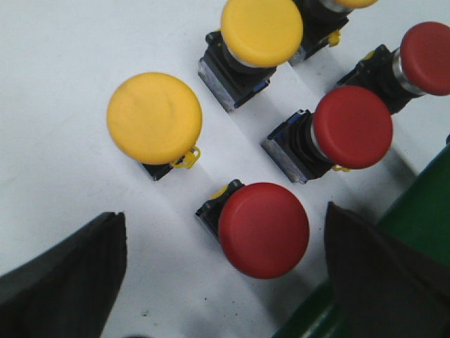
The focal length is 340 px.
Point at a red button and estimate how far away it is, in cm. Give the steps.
Position in the image: (264, 229)
Endpoints: (263, 182), (263, 279)
Apparent size = 279 - 182 = 97 px
True size ~ 3.8 cm
Distance from the camera = focal length * true size / apparent size = 340 * 3.8 / 97 = 13.3 cm
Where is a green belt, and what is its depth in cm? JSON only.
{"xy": [415, 211], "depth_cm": 16.4}
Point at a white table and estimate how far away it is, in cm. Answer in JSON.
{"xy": [55, 63], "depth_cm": 20.6}
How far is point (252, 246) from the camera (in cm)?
13.7
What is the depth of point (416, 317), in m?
0.071
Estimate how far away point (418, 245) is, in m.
0.160
